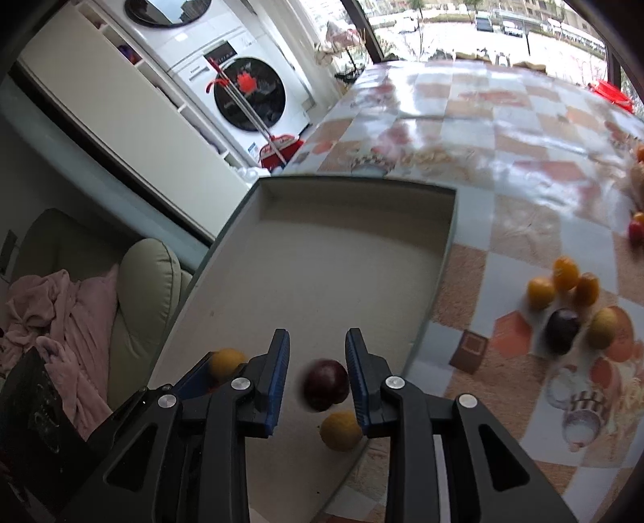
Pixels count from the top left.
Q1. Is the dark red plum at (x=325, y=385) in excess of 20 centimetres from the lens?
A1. no

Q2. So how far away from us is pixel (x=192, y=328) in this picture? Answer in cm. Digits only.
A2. 23.3

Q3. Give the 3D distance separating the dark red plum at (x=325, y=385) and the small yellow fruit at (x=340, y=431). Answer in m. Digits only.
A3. 0.046

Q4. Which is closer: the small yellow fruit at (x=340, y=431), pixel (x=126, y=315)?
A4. small yellow fruit at (x=340, y=431)

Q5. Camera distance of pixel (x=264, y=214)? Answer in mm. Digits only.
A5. 273

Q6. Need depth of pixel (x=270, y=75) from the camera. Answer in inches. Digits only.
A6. 43.3

